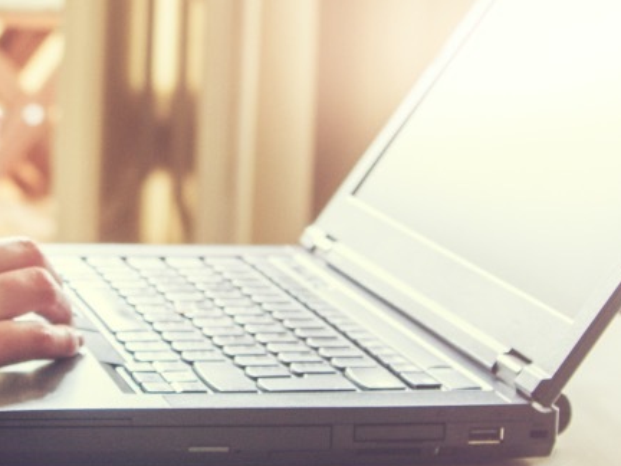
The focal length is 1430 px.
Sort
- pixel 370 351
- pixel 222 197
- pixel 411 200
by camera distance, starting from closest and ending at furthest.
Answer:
pixel 370 351
pixel 411 200
pixel 222 197

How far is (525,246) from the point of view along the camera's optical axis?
2.86ft

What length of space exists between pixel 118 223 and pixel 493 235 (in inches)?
53.1

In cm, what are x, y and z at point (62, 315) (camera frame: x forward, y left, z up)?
(80, 14, -5)

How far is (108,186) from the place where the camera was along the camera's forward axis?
2.12m

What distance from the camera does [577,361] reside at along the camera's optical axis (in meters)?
0.78

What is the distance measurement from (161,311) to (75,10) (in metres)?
1.20

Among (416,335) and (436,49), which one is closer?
(416,335)

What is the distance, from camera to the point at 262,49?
195cm

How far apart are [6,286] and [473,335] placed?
270 mm

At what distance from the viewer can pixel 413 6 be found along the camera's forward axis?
1926 mm

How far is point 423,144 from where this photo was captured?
1047mm

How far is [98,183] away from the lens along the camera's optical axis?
2.08m

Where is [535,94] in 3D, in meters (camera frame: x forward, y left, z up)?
(0.96, -0.15, 0.09)

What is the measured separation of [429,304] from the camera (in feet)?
3.00

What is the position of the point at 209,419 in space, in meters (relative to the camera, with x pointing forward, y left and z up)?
(0.71, 0.05, -0.09)

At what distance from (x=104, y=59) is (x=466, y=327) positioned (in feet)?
4.27

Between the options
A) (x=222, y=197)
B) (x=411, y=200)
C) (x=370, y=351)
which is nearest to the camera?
(x=370, y=351)

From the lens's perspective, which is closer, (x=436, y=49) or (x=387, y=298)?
(x=387, y=298)

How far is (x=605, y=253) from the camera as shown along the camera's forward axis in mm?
801

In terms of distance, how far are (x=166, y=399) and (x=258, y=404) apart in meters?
0.05

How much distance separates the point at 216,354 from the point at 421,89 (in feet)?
1.17
